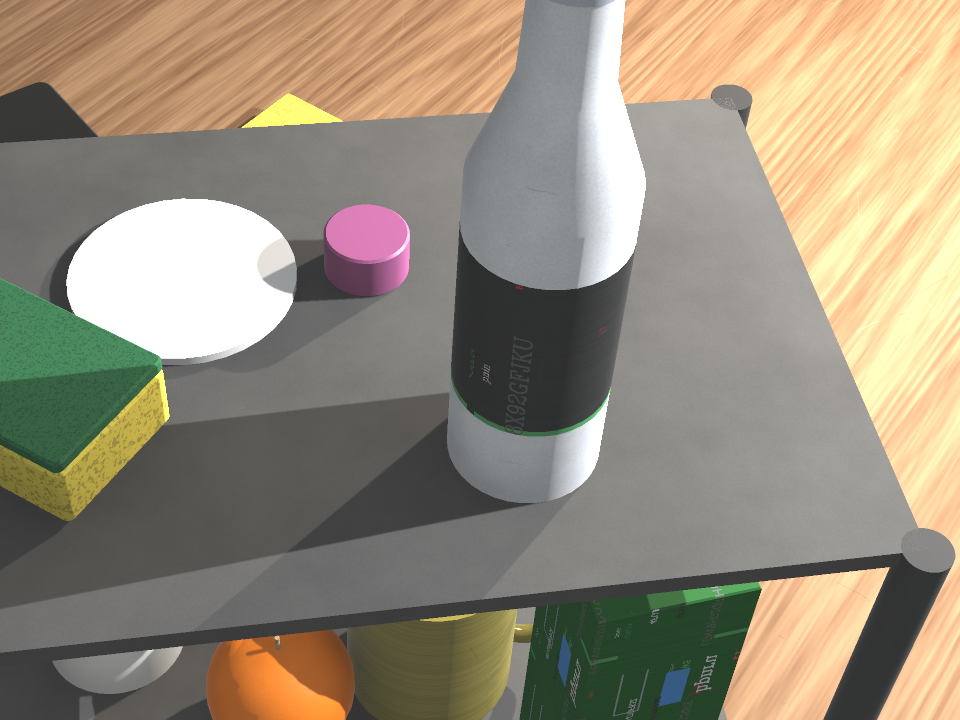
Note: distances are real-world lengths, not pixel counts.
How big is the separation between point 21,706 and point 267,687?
0.514 feet

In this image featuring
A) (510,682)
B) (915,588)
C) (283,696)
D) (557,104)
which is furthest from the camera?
(510,682)

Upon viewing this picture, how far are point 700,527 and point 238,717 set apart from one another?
31.3 centimetres

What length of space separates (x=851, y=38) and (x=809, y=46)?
0.041 metres

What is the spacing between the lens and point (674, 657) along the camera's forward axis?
67.6 cm

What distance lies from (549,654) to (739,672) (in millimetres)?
206

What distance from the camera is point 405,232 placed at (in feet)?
2.146

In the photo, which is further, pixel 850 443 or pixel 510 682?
pixel 510 682

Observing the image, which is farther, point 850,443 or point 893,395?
point 893,395

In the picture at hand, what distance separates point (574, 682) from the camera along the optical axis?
692mm

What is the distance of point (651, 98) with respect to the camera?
1.247 m

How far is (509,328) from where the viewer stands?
0.520 meters

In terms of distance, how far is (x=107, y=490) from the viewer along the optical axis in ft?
1.907

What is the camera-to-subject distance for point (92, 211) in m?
0.683

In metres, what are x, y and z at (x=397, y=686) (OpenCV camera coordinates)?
(-0.043, 0.172, 0.813)

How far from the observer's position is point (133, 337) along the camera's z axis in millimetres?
629

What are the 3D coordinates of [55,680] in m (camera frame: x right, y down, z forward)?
(-0.235, 0.177, 0.856)

